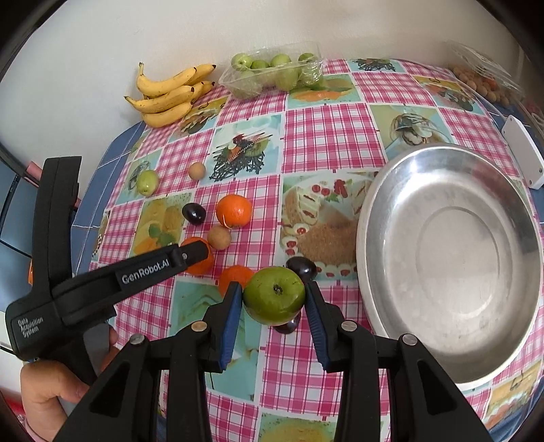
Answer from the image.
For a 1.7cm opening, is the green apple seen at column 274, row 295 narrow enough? No.
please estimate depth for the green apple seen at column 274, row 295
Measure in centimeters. Approximately 10.2cm.
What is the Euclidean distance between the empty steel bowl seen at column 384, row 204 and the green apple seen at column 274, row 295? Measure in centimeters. Approximately 12.8cm.
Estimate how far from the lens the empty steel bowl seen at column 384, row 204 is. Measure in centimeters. Approximately 16.2cm.
